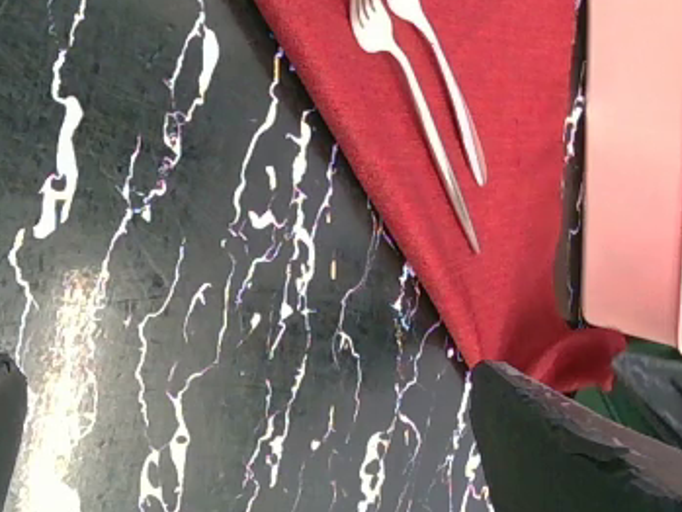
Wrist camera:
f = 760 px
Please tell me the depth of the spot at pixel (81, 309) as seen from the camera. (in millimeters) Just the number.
285

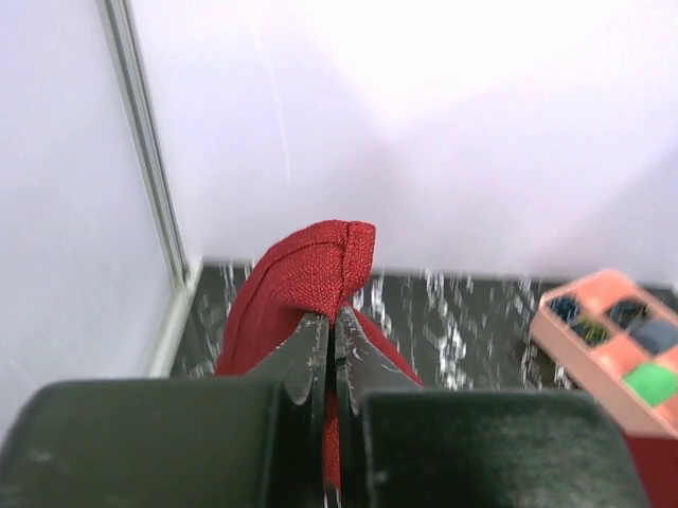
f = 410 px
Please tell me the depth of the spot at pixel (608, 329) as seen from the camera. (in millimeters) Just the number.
780

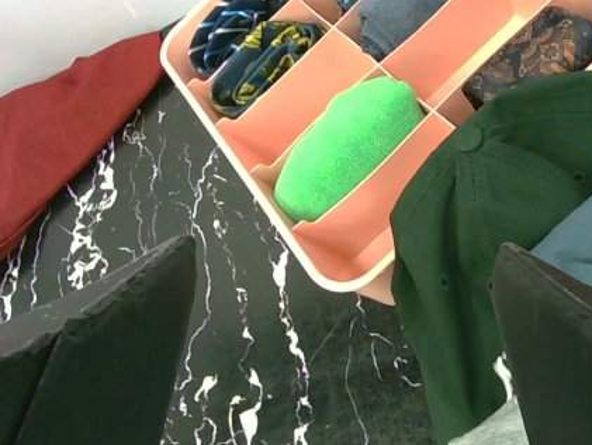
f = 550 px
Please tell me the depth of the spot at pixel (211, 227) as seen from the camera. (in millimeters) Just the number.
482

